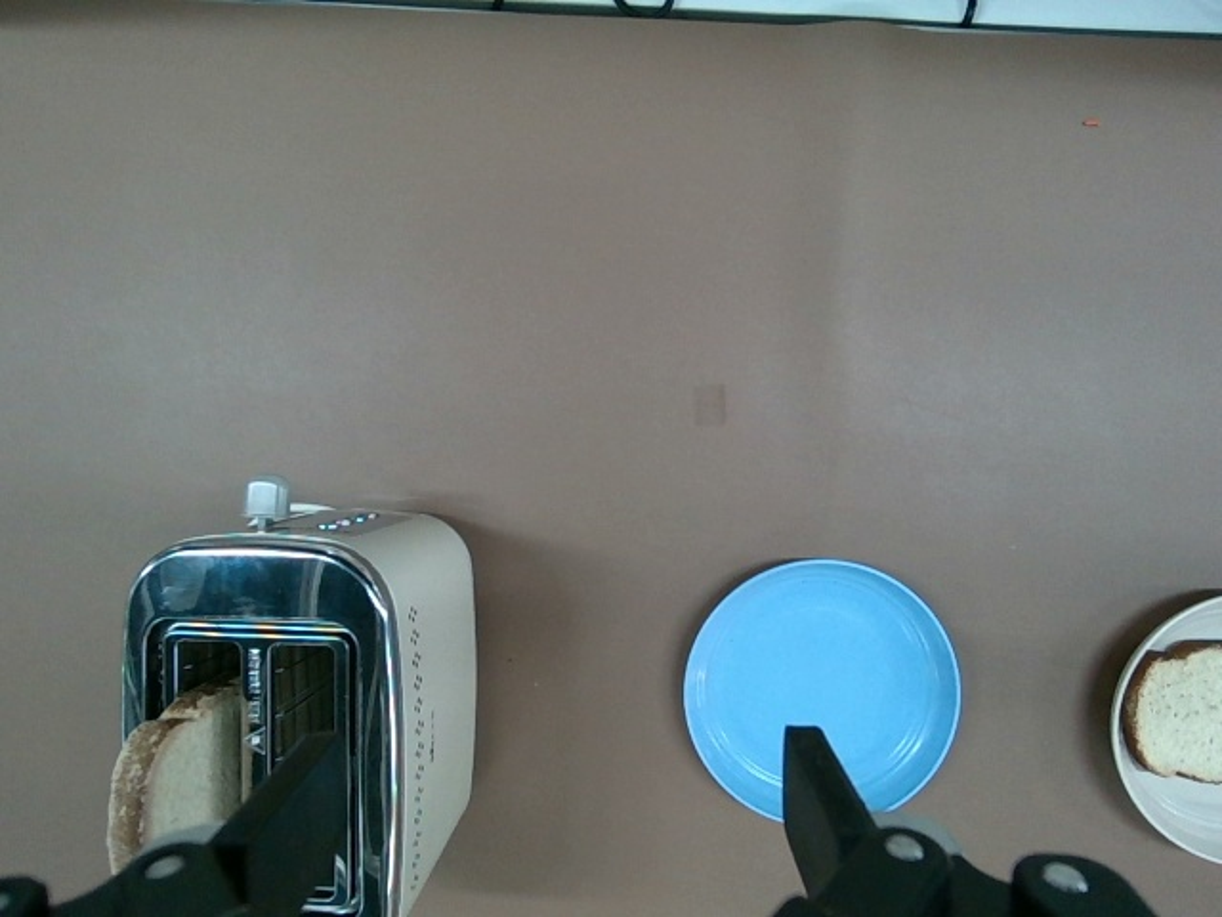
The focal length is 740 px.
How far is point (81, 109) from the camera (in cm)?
57.0
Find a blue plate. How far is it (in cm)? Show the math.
Location: (829, 644)
Edges: (684, 697), (960, 677)
Size in the image = sqrt((960 - 684)^2 + (697 - 677)^2) = 277 px
Actual size ≈ 20.0 cm
Distance from the camera = focal length * actual size / size in the image = 740 * 20.0 / 277 = 53.4 cm
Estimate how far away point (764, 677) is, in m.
0.550
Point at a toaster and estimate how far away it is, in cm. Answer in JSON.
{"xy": [337, 612], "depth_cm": 38.7}
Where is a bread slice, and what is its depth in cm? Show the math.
Location: (1173, 696)
Edges: (1171, 646), (1171, 774)
Size in the image = 774 - 646 = 128 px
Actual size ≈ 9.1 cm
Distance from the camera = focal length * actual size / size in the image = 740 * 9.1 / 128 = 52.6 cm
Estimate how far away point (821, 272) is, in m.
0.546
